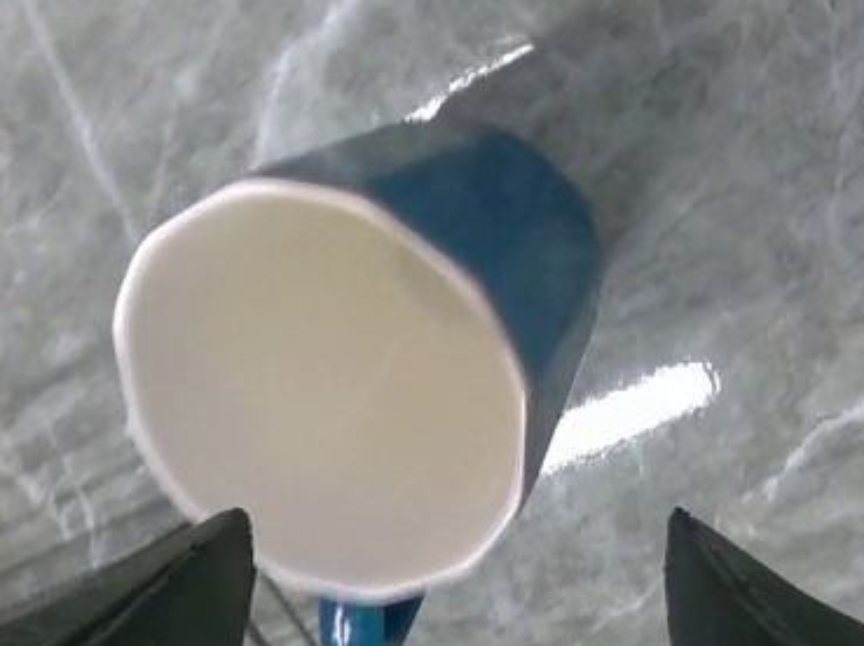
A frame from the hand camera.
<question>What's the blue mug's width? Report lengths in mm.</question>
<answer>73 millimeters</answer>
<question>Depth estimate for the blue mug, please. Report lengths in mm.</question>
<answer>167 millimeters</answer>
